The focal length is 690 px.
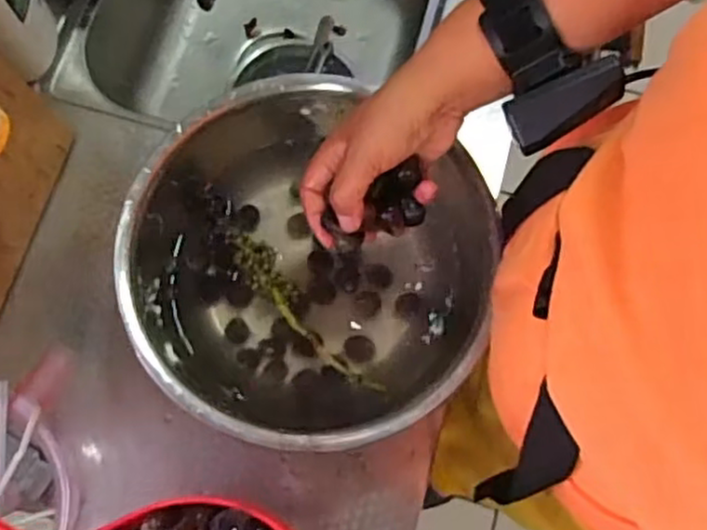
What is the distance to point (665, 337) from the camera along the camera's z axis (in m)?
0.261

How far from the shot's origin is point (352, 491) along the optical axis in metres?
0.570

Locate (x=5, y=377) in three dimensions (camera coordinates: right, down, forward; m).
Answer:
(-0.295, 0.094, 0.574)

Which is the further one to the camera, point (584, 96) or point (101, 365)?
point (101, 365)

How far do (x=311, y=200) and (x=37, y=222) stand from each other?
0.930ft

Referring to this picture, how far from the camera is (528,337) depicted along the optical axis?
1.345 feet

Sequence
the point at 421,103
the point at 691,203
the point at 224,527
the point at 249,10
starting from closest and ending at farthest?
the point at 691,203, the point at 224,527, the point at 421,103, the point at 249,10

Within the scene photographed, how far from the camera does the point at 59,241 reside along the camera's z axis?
623 millimetres

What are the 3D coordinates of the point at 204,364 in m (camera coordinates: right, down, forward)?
(-0.124, 0.081, 0.568)

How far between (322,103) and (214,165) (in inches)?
4.65

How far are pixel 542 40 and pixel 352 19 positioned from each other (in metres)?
0.526

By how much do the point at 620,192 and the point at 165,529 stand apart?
30.0 centimetres

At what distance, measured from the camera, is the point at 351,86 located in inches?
22.10

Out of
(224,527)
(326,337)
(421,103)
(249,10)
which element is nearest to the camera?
(224,527)

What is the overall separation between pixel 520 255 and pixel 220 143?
0.300 m

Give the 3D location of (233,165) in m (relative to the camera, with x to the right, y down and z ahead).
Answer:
(-0.110, -0.091, 0.619)

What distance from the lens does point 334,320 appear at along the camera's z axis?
23.41 inches

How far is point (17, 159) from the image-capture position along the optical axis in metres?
0.588

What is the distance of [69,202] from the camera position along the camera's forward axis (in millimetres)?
627

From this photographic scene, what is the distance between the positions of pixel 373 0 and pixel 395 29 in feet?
0.161

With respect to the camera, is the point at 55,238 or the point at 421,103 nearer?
the point at 421,103

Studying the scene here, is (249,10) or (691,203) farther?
(249,10)

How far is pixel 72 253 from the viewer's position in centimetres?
62.5
